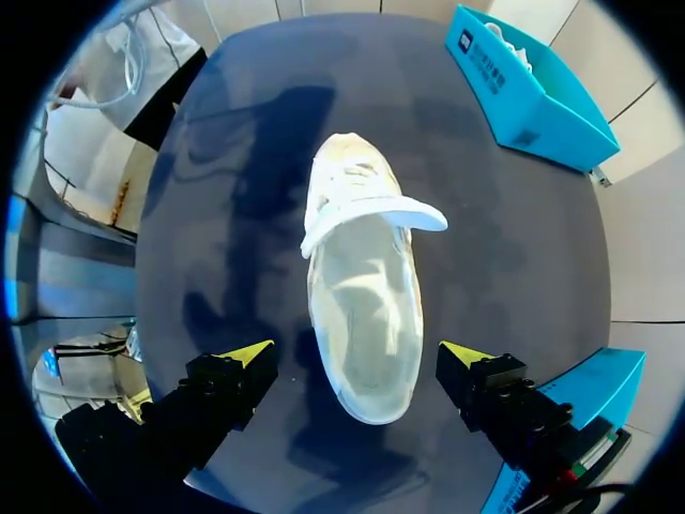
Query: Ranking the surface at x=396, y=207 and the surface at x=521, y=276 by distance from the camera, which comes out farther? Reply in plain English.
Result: The surface at x=521, y=276, I'd say.
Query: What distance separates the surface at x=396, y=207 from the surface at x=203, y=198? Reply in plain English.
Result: About 31.1cm, straight-line.
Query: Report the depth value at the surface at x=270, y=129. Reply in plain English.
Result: About 28.5cm.
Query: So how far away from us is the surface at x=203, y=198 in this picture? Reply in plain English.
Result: Looks like 27.0cm.
